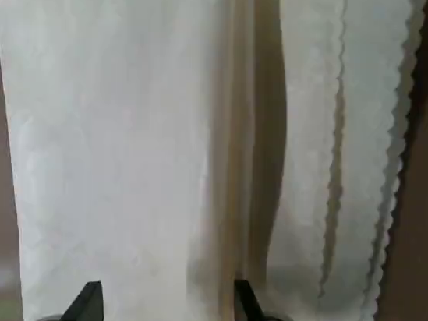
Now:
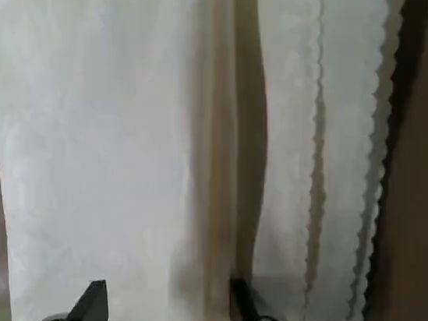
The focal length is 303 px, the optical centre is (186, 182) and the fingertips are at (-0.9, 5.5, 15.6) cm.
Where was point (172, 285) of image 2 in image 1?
[189, 276]
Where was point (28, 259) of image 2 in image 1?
[39, 253]
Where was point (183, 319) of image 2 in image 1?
[197, 310]
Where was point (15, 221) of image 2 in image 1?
[27, 215]
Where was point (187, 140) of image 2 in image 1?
[205, 135]
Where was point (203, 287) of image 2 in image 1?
[218, 280]
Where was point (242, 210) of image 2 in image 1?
[258, 204]
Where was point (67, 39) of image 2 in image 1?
[82, 35]
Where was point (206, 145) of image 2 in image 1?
[225, 138]
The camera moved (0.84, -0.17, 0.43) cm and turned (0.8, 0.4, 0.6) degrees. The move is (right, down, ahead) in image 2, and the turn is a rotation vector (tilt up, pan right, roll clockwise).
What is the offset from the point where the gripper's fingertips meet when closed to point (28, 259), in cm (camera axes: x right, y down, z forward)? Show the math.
Same point in image 1: (39, 253)
Lens distortion: small
Without the rotation = (39, 253) rotated by (-0.8, -0.4, -0.6) degrees = (37, 259)
Shift in x = 37 - 28 = 9 px, too small to triangulate
Estimated depth: about 32.4 cm
Right of the camera: about -17.1 cm
Down from the camera: about 8.3 cm
Offset = (right, down, depth) - fingertips = (-17.1, 8.3, 32.4) - (-0.9, 5.5, 15.6) = (-16.2, 2.8, 16.8) cm
Between the fingers? no
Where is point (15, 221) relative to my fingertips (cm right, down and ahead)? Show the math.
Same point in image 1: (27, 215)
Lens distortion: small
Without the rotation = (27, 215) rotated by (-0.8, -0.4, -0.6) degrees = (24, 221)
Shift in x = 24 - 15 = 9 px, too small to triangulate
Estimated depth: about 33.5 cm
Right of the camera: about -19.1 cm
Down from the camera: about 4.3 cm
Offset = (right, down, depth) - fingertips = (-19.1, 4.3, 33.5) - (-0.9, 5.5, 15.6) = (-18.2, -1.2, 17.9) cm
Between the fingers? no
